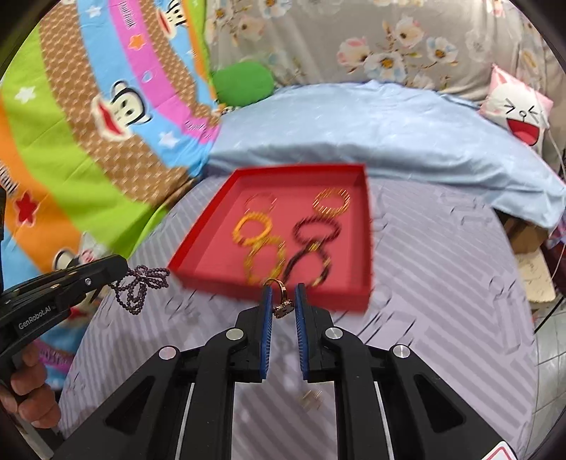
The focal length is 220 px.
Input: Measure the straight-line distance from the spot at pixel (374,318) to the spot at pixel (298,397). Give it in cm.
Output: About 11 centimeters, straight-line.
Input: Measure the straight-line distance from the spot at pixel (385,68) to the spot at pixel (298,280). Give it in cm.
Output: About 117 centimeters, straight-line.
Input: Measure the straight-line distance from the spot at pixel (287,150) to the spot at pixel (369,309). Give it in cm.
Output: About 40 centimeters, straight-line.
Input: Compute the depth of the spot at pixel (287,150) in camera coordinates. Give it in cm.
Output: Its depth is about 48 centimeters.
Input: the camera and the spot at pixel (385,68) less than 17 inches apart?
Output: No
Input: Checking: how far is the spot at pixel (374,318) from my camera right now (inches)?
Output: 8 inches.
